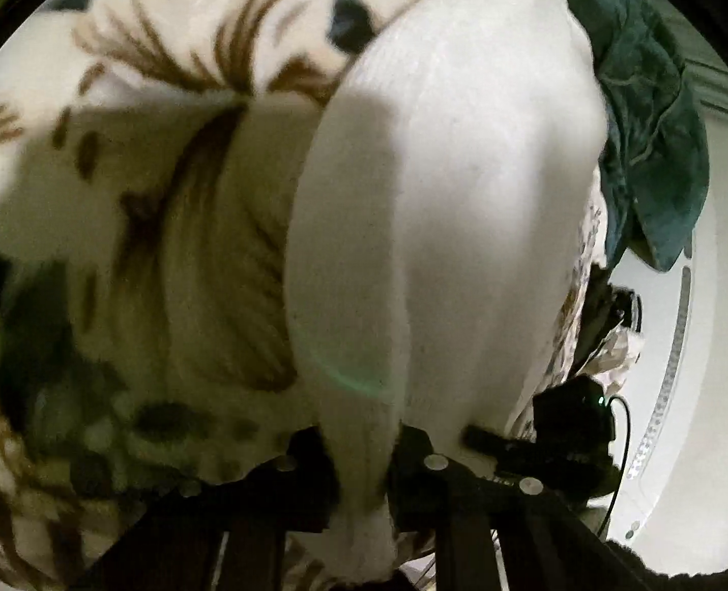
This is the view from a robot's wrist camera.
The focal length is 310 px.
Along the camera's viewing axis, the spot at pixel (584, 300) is 54.0 centimeters out.
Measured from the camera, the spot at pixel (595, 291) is 55.3 centimeters away.
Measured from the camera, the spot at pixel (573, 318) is 45.9 centimeters away.
